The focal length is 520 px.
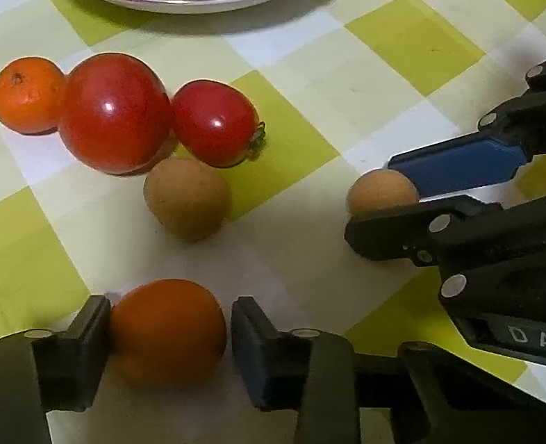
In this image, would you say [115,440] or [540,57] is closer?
[115,440]

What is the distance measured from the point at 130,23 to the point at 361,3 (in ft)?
0.397

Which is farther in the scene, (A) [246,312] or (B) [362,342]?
(B) [362,342]

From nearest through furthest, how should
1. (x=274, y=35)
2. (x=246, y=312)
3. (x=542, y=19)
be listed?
(x=246, y=312) < (x=274, y=35) < (x=542, y=19)

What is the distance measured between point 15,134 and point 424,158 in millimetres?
162

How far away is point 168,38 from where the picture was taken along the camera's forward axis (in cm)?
23.0

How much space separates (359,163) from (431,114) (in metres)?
0.048

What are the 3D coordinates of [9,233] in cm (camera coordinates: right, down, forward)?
(-9.6, 0.5, 17.3)

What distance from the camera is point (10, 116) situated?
0.179 metres

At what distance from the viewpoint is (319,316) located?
0.175m

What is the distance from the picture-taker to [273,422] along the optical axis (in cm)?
15.5

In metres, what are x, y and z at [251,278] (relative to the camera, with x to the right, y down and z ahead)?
(-0.007, 0.019, 0.179)

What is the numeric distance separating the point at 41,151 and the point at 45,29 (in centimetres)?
7.7

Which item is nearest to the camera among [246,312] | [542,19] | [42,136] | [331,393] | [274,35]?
[331,393]

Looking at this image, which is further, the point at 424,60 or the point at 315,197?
the point at 424,60

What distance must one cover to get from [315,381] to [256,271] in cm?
9.4

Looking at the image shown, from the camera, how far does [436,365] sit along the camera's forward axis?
9.4 cm

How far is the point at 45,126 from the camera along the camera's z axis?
7.37 inches

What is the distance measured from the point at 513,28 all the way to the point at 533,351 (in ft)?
0.737

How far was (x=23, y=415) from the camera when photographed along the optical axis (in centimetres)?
6.9

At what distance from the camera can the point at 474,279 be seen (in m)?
0.117

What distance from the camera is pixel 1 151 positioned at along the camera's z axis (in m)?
0.189

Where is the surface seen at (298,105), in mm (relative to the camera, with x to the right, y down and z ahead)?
(12, -49, 219)
